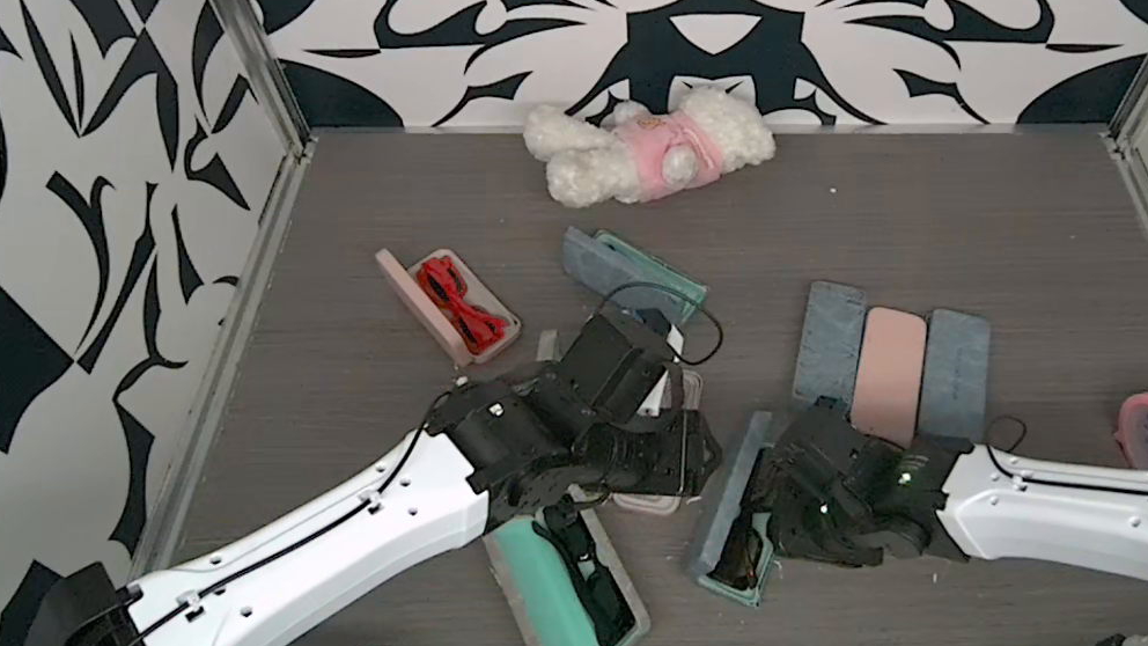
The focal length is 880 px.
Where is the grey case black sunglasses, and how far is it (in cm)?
(737, 558), 83.9 cm
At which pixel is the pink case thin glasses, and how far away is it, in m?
(887, 398), 0.942 m
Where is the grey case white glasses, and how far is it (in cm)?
(834, 312), 100.5 cm
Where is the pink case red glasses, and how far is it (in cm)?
(441, 286), 102.9 cm
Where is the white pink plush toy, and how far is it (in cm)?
(637, 151), 107.9 cm
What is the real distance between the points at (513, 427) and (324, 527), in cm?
12.6
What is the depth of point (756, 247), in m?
1.10
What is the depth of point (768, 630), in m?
0.82
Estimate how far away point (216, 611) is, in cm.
43.1
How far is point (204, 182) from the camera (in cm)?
104.7
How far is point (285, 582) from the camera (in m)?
0.45
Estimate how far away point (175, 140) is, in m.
0.99
